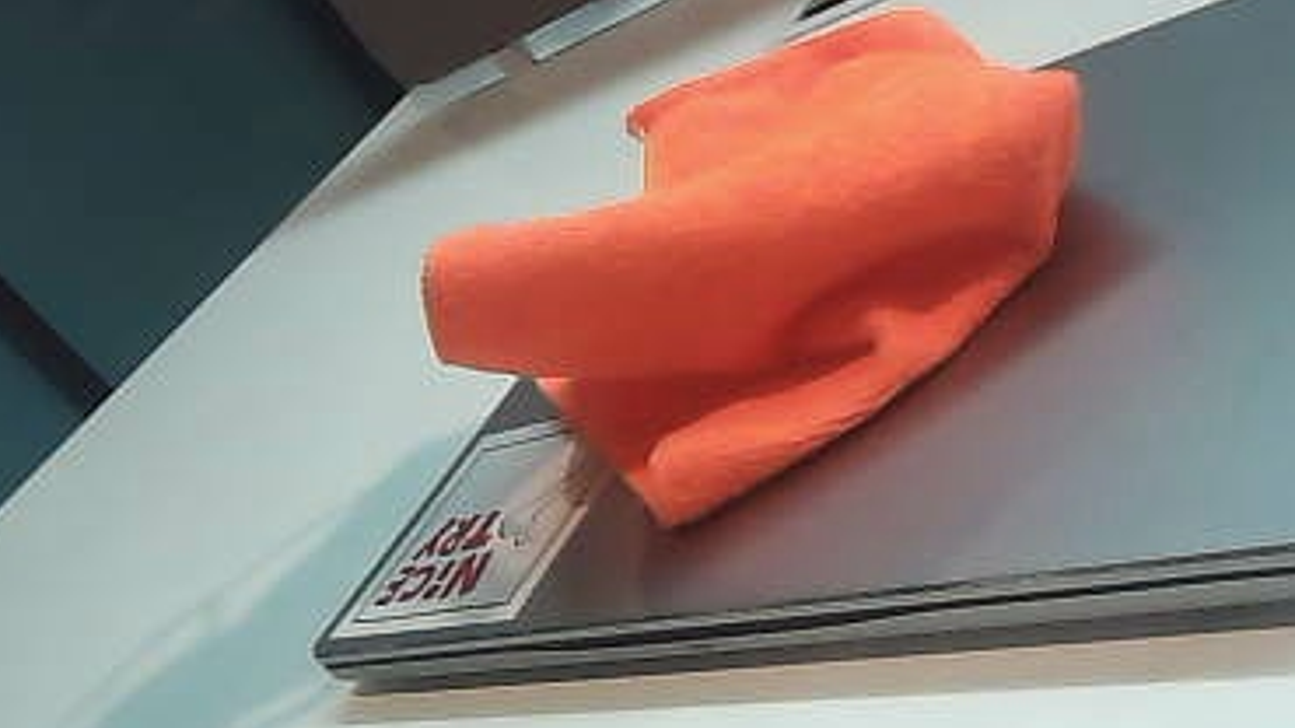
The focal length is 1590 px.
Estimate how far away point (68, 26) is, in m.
2.746
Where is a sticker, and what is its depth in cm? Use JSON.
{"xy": [470, 561], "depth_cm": 45.7}
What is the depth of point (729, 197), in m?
0.371
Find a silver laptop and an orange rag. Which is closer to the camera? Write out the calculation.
Silver laptop: at (1181, 439), depth: about 31.3 cm
Orange rag: at (852, 194), depth: about 36.9 cm
Compare the depths: 31.3 < 36.9
Answer: silver laptop
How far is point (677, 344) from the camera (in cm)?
38.8
